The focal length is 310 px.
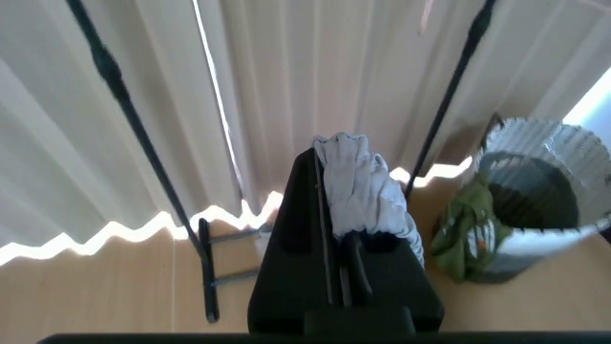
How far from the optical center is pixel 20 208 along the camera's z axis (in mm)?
976

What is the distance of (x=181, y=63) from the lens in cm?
73.3

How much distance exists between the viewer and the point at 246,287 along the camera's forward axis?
1.097 metres

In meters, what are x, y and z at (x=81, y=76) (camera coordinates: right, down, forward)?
(-0.507, -0.215, 0.709)

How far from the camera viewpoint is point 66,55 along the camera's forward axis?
2.185ft

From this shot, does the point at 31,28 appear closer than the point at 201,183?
Yes

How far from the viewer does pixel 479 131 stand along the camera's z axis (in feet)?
4.047

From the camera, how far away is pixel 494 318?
1.033 m

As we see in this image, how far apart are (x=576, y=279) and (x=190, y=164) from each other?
1415 mm

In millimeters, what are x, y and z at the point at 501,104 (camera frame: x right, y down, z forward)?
(718, -241, 1132)

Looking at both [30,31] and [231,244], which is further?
[231,244]

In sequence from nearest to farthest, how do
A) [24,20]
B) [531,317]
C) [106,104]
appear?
[24,20]
[106,104]
[531,317]

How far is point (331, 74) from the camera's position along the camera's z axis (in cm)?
86.3

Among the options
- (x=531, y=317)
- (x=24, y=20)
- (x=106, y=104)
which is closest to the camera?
(x=24, y=20)

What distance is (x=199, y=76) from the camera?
2.465 ft

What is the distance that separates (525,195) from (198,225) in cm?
124.4

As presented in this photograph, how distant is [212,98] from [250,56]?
0.471 ft

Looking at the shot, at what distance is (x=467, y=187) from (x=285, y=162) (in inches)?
22.33

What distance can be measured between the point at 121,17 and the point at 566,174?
1335 mm

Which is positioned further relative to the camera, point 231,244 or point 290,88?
point 231,244

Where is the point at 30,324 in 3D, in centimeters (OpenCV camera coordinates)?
(-90.2, 50.6, 102.6)

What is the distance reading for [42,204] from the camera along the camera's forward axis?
979 mm

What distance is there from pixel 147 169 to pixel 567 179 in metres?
1.352
